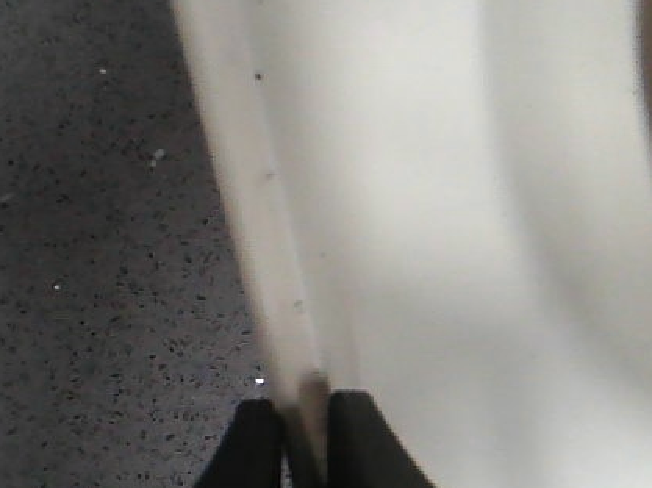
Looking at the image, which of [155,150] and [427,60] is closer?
[427,60]

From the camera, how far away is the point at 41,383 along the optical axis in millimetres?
252

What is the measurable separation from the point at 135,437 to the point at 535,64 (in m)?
0.180

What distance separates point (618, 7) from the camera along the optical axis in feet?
0.440

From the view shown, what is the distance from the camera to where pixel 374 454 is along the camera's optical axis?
0.315ft

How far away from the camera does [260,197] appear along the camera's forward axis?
0.437ft

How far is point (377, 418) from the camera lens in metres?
0.107

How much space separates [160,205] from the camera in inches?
10.38

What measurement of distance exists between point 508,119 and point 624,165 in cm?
2.3

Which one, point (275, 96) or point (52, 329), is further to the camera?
point (52, 329)

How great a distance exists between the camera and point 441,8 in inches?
5.01

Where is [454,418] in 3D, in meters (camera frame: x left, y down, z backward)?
(-0.022, 0.030, -0.133)

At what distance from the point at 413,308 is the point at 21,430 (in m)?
0.171

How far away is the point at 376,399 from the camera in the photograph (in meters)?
0.131

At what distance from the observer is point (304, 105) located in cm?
12.5

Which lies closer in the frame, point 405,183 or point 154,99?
point 405,183

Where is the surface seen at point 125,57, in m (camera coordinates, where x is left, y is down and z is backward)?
(0.070, -0.066, -0.271)

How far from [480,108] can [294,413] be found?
0.193 feet

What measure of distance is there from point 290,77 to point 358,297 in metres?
0.038

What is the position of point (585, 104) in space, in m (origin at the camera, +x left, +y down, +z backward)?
(-0.044, -0.024, -0.134)

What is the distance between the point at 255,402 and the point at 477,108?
0.061m
